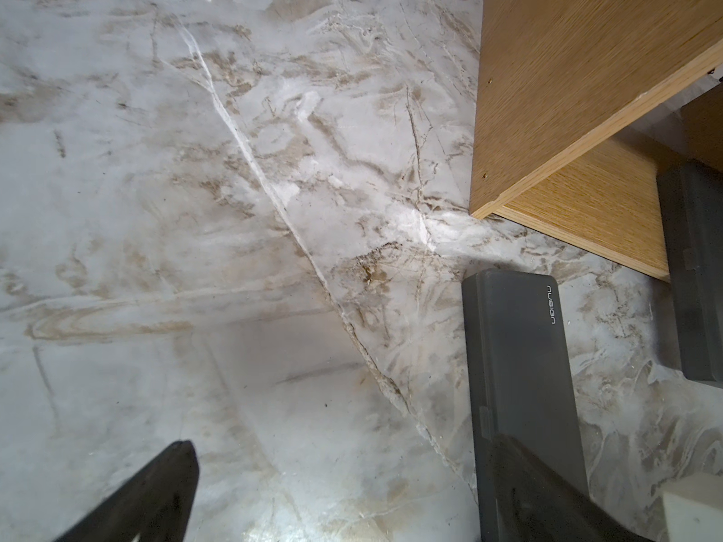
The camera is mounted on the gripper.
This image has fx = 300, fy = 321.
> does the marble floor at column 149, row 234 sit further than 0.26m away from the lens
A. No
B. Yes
A
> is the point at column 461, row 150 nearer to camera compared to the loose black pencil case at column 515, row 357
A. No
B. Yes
A
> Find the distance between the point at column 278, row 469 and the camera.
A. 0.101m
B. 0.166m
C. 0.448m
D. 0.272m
B
